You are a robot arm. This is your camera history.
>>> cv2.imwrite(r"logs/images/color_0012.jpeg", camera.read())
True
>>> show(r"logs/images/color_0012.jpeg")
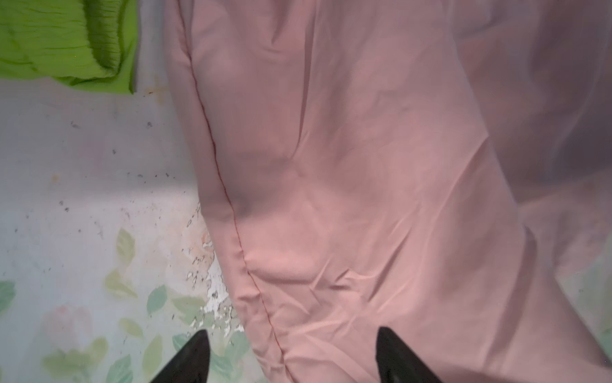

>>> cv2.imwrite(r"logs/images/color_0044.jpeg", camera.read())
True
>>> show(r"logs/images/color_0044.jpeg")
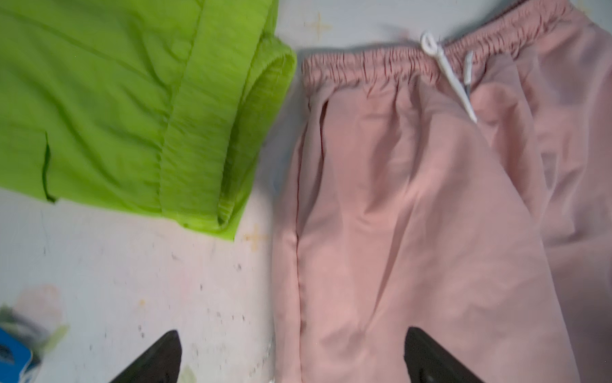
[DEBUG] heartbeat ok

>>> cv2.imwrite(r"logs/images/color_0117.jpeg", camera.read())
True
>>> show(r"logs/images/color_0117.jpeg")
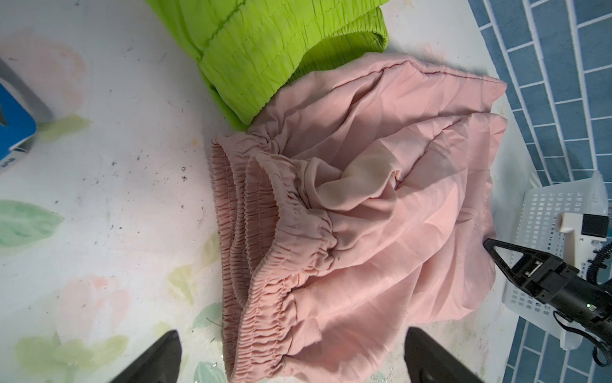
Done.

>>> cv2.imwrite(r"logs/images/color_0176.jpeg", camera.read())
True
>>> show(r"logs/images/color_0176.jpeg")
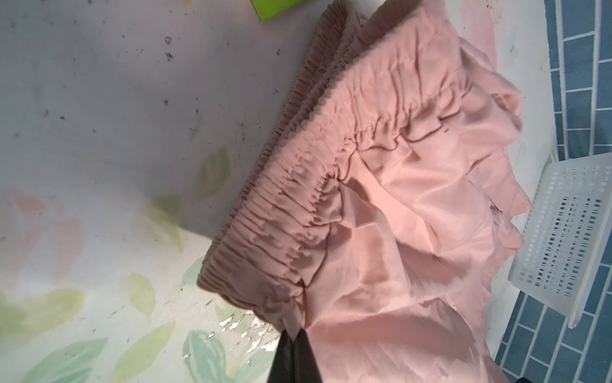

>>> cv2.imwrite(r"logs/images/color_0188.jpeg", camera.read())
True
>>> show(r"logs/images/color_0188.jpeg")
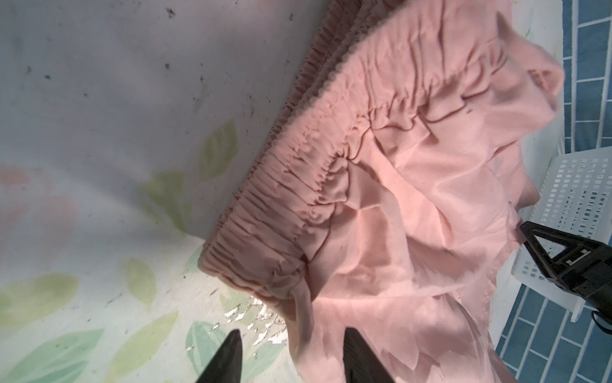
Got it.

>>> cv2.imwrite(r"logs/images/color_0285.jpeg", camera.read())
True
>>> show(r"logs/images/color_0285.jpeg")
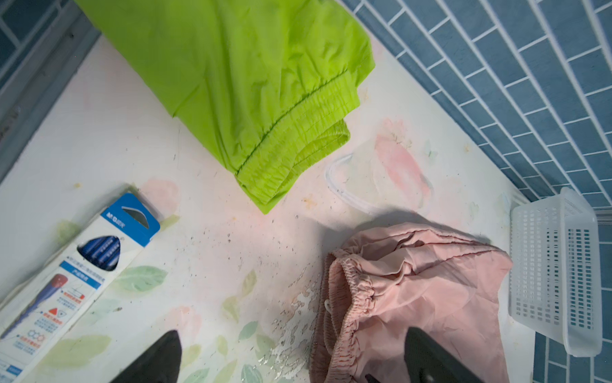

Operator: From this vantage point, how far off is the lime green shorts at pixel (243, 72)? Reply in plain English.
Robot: The estimated depth of the lime green shorts at pixel (243, 72) from the camera is 255 mm.
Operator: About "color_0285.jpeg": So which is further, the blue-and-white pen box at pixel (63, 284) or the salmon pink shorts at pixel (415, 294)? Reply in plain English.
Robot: Depth comparison of the blue-and-white pen box at pixel (63, 284) and the salmon pink shorts at pixel (415, 294): the farther is the salmon pink shorts.
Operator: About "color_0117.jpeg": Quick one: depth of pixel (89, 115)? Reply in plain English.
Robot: Pixel (89, 115) has a depth from the camera of 136 mm.
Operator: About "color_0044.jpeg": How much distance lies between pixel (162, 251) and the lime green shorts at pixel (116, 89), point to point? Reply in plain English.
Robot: As the crow flies, pixel (162, 251) to the lime green shorts at pixel (116, 89) is 127 mm.
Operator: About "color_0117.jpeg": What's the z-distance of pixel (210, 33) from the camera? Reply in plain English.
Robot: The distance between the lens and pixel (210, 33) is 143 mm.
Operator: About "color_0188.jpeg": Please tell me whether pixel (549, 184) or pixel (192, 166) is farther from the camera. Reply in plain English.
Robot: Of pixel (549, 184) and pixel (192, 166), the one with the larger depth is pixel (549, 184).
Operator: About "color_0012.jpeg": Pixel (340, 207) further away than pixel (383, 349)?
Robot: yes
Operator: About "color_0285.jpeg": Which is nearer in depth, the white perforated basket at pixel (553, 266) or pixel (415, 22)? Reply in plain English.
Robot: Of pixel (415, 22) and the white perforated basket at pixel (553, 266), the one nearer the lens is pixel (415, 22).
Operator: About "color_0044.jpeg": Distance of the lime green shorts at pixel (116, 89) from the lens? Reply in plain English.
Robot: The lime green shorts at pixel (116, 89) sit 163 mm from the camera.
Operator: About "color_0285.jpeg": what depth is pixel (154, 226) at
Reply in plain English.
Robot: Relative to the camera, pixel (154, 226) sits at a depth of 223 mm.
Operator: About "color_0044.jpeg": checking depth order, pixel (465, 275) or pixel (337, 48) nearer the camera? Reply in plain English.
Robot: Between pixel (465, 275) and pixel (337, 48), the one that comes first in depth is pixel (465, 275).
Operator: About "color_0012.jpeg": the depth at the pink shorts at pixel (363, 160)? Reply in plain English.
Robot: The estimated depth of the pink shorts at pixel (363, 160) from the camera is 174 mm.
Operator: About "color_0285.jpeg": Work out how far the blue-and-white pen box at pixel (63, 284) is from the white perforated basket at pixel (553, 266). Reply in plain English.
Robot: Between the blue-and-white pen box at pixel (63, 284) and the white perforated basket at pixel (553, 266), the distance is 856 mm.
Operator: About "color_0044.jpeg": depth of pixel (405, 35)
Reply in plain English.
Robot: Measured from the camera, pixel (405, 35) is 274 mm away.
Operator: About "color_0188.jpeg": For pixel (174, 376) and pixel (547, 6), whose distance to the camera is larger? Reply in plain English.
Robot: From the camera's viewpoint, the farther of pixel (174, 376) and pixel (547, 6) is pixel (547, 6).
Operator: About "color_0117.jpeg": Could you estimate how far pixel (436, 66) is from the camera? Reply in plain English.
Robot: The distance from the camera to pixel (436, 66) comes out to 302 mm.
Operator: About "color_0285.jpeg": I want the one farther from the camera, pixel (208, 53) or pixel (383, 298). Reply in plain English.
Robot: For pixel (208, 53) versus pixel (383, 298), the deeper object is pixel (383, 298).
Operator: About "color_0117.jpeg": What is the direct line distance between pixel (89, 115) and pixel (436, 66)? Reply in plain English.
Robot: The segment joining pixel (89, 115) and pixel (436, 66) has a length of 352 mm.
